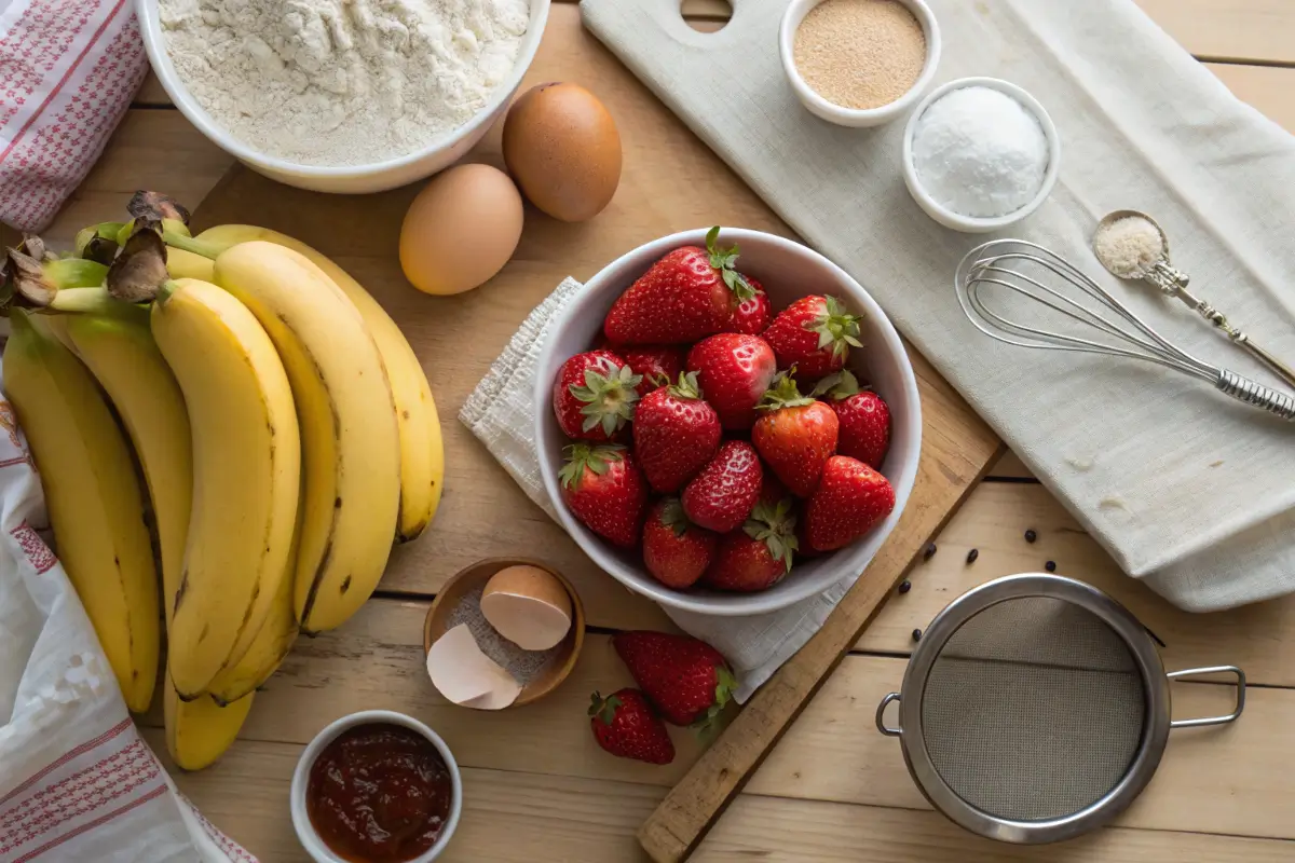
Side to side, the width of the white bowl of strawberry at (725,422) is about 15.6 cm.
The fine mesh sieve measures 11.7 cm across.
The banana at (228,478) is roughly 4.1 cm across.
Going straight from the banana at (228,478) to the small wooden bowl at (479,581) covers 13.0 cm.
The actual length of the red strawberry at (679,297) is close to 5.9 cm.
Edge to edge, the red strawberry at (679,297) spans 3.5 cm.
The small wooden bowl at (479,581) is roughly 6.7 cm across.
